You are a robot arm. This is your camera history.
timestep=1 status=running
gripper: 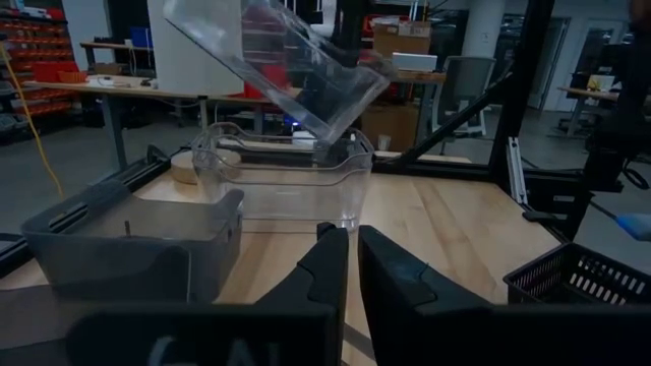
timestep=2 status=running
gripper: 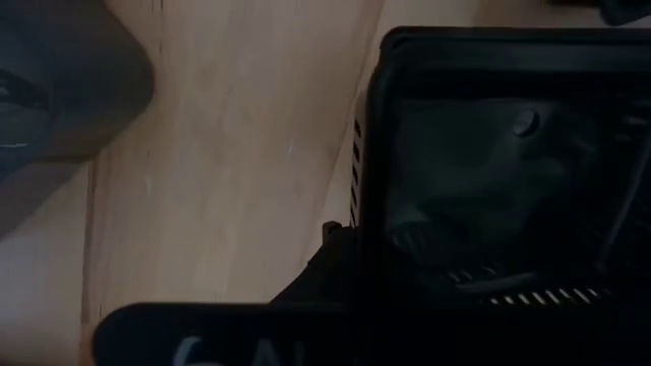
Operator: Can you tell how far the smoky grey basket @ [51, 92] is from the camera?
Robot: Around 0.11 metres
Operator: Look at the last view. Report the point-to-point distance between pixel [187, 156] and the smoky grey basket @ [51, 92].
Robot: Around 0.09 metres
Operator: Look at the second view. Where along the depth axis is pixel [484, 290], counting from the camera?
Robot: Around 0.18 metres
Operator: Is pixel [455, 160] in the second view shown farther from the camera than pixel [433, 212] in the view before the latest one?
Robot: No
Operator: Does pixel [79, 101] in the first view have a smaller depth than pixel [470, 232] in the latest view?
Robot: No
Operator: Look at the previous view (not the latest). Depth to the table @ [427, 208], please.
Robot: Around 0.60 metres
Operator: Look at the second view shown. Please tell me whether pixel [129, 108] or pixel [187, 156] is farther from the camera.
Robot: Pixel [187, 156]
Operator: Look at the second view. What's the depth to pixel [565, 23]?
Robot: Around 0.18 metres
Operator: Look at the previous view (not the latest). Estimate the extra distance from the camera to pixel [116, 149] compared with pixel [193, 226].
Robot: Around 2.00 metres
